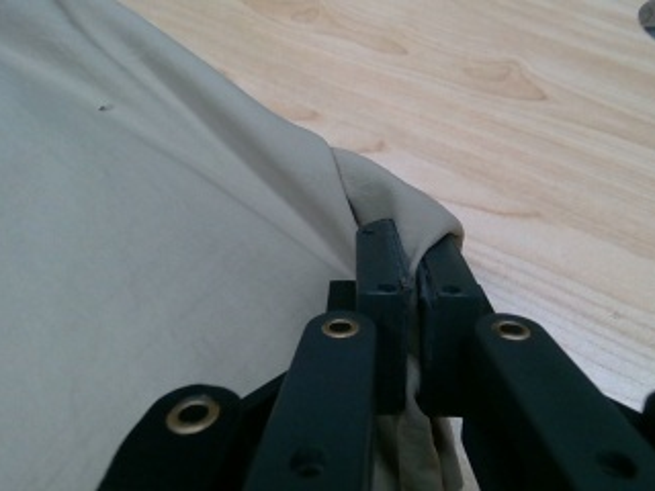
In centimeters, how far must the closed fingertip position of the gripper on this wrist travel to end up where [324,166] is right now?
3.3

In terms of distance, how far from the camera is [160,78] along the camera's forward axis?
0.156 m

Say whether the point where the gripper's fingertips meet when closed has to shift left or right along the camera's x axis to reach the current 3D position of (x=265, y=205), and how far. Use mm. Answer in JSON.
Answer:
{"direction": "left", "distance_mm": 36}

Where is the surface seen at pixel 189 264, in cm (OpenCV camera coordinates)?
(-3.9, 0.6, 12.9)

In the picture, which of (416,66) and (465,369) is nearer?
(465,369)

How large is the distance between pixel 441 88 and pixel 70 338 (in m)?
0.167

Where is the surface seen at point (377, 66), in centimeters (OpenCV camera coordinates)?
(2.3, -8.3, 20.4)

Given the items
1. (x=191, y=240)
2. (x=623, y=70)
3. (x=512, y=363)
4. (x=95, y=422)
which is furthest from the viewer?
(x=623, y=70)

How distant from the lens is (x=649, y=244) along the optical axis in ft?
0.483

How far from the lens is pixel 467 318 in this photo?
0.075 m

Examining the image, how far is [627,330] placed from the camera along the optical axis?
13.3cm

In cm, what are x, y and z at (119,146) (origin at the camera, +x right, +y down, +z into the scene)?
(-6.9, -3.3, 15.4)

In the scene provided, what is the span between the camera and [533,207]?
0.159m

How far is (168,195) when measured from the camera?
0.469 feet

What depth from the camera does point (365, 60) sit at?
0.679 ft

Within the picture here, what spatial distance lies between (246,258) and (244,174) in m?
0.027

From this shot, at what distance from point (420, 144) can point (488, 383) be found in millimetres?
131

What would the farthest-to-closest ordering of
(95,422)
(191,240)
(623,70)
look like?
(623,70)
(191,240)
(95,422)

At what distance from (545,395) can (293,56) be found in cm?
19.6

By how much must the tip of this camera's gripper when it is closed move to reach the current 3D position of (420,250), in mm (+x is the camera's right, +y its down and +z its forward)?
(1, -5, -19)

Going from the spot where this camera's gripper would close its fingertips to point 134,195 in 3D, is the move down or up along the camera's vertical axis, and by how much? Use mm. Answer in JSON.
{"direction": "up", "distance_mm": 22}

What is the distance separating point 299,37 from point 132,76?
90 mm

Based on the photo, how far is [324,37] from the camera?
21.7 centimetres

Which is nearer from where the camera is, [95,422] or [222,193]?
[95,422]

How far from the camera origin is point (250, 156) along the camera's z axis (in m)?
0.134

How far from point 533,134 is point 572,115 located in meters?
0.022
